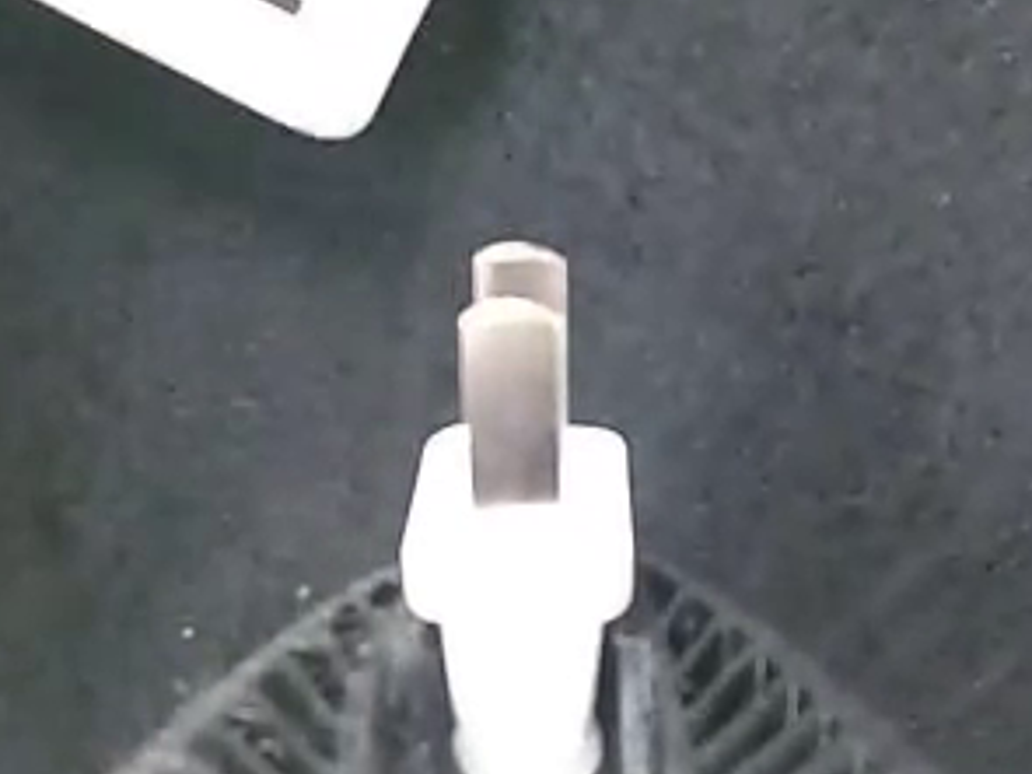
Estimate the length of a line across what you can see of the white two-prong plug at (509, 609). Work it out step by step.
Actual span ≈ 1.6 cm
Opposite edges: (411, 609), (624, 609)
Apparent span = 624 − 411 = 213 px
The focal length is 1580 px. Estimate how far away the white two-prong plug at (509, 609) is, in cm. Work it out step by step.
Depth = focal length × actual span ÷ apparent span = 1580 × 1.6 ÷ 213 = 11.9 cm
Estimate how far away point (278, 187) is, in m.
0.149
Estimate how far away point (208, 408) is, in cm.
15.0
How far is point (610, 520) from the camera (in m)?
0.117
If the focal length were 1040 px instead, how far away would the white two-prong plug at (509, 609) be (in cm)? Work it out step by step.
Depth = focal length × actual span ÷ apparent span = 1040 × 1.6 ÷ 213 = 7.8 cm
